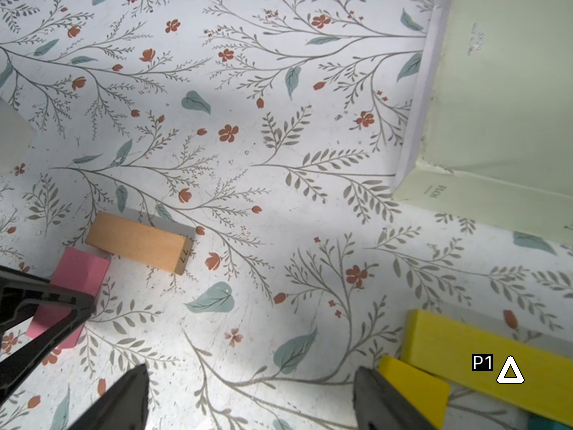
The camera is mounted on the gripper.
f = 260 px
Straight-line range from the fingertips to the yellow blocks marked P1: 13.5 cm.
